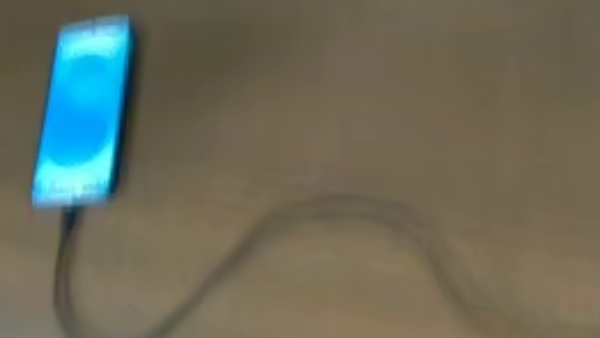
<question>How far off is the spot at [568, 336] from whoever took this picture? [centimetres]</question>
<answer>46.7</answer>
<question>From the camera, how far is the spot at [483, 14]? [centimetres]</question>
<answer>56.6</answer>
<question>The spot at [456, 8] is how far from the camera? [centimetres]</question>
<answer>57.6</answer>
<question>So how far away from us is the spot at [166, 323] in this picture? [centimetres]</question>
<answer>55.4</answer>
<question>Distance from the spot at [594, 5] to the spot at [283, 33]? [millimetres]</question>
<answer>245</answer>
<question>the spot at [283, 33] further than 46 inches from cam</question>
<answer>no</answer>
